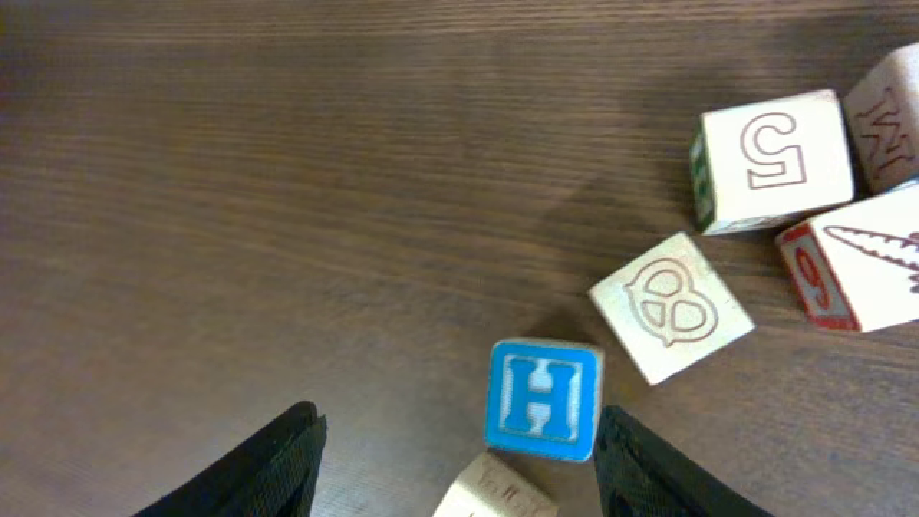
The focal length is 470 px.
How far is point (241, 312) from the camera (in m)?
0.213
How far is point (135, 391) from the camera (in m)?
0.229
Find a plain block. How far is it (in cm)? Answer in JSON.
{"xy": [675, 315], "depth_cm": 12.4}
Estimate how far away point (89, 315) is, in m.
0.248
